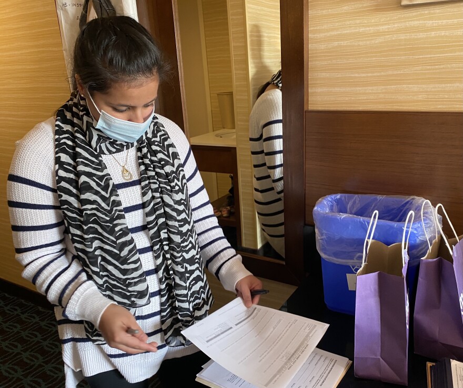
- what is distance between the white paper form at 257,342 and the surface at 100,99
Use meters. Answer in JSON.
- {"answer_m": 0.7}
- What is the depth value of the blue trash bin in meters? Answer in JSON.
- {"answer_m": 1.5}
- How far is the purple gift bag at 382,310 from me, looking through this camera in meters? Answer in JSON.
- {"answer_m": 1.3}
